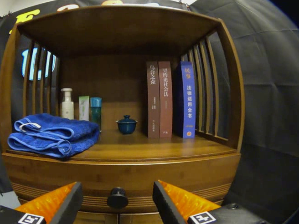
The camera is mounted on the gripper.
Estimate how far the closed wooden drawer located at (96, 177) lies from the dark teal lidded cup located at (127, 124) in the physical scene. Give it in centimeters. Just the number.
26.2
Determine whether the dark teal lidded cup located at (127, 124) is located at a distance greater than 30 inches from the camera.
no
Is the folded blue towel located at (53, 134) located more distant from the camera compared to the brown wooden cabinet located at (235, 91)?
no
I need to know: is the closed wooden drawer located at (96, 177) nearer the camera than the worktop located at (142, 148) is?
yes
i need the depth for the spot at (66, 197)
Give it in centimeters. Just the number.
8.7
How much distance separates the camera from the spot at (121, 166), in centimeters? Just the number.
24.2
